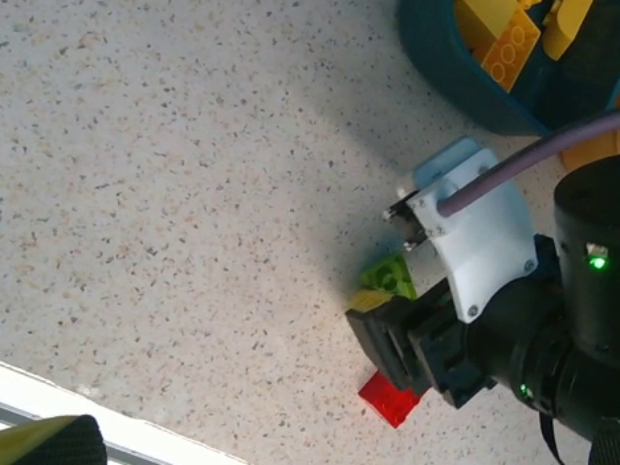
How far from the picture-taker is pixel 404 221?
0.250 meters

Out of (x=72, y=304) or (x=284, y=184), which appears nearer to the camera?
(x=72, y=304)

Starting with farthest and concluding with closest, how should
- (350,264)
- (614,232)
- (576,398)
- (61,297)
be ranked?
(350,264) → (61,297) → (576,398) → (614,232)

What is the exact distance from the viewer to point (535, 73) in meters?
0.395

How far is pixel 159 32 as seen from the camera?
0.283m

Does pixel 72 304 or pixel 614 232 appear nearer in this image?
pixel 614 232

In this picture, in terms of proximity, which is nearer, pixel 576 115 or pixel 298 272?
pixel 298 272

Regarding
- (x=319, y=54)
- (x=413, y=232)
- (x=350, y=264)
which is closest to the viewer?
(x=413, y=232)

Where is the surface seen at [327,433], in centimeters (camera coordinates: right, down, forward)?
(1.2, 13.9, 35.1)

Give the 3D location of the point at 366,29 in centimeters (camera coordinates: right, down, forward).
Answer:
(3.7, -13.0, 33.5)

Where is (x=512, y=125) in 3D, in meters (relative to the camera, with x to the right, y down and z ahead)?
(0.134, -0.071, 0.337)

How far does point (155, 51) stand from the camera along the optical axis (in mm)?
283

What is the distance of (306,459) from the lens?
34.5 centimetres

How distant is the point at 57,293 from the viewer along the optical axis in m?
0.273

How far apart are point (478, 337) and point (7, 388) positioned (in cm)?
24.2

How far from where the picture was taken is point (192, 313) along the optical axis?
304 mm

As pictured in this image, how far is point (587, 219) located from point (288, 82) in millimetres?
207

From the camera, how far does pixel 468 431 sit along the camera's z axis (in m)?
0.408

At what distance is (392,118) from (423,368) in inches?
6.64

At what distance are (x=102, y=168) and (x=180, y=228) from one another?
51 mm

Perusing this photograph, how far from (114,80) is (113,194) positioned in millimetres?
59

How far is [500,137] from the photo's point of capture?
0.393 m

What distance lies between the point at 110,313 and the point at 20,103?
0.114 m
